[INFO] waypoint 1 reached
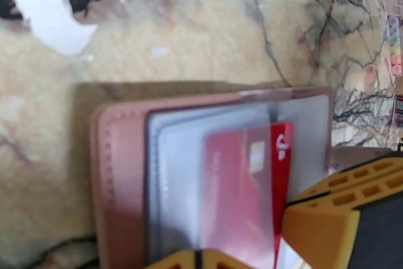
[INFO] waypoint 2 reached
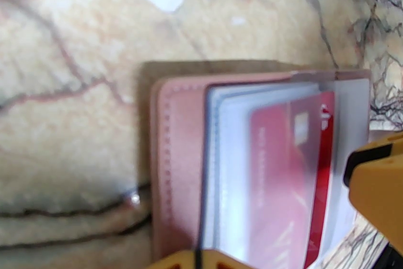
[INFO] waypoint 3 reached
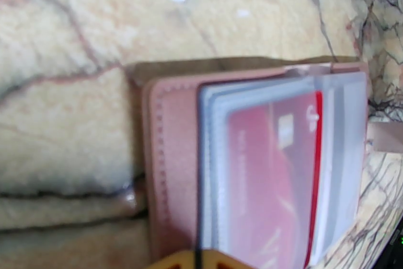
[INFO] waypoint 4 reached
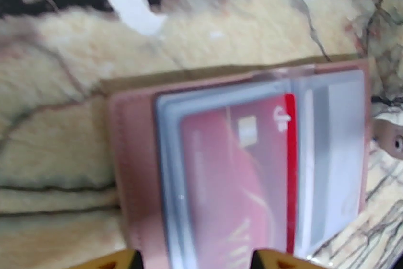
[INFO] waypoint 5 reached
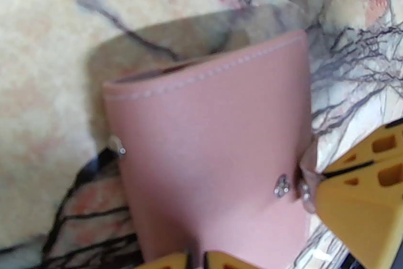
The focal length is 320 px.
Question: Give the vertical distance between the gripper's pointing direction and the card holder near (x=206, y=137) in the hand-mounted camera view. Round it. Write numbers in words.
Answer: Up: four centimetres.

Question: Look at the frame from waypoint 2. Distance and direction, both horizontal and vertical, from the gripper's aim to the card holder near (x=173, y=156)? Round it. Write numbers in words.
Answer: Left: zero centimetres / up: three centimetres.

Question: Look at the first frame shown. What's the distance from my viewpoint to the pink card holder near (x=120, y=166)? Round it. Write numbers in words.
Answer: Eight centimetres.

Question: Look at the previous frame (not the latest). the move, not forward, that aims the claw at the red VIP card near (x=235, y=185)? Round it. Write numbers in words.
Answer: Right: two centimetres / up: zero centimetres.

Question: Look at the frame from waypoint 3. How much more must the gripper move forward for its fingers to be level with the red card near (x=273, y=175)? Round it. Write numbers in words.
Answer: Two centimetres.

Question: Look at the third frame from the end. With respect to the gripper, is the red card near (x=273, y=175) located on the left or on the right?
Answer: Right.

